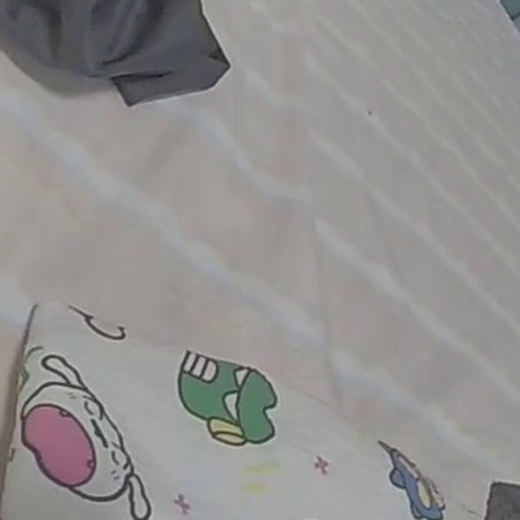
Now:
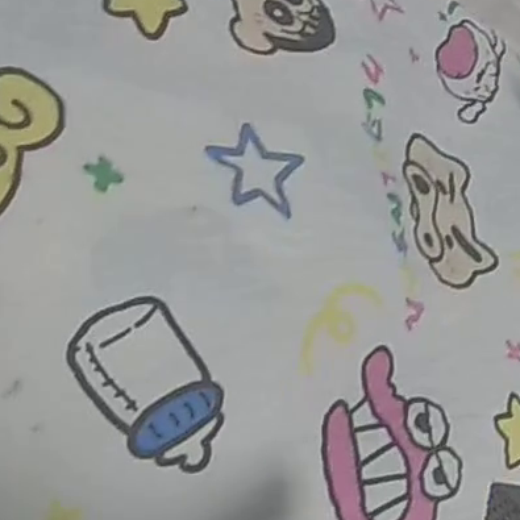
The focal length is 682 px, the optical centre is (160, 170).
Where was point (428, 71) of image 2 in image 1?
out of view
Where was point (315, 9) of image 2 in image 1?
out of view
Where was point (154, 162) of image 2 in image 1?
out of view
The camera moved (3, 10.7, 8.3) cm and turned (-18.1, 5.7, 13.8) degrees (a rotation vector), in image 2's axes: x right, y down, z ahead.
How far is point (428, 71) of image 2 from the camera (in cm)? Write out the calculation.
In image 1: out of view, so can't triangulate
Estimated depth ≈ 22.2 cm
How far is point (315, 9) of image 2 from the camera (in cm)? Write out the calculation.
In image 1: out of view, so can't triangulate
Estimated depth ≈ 19.4 cm
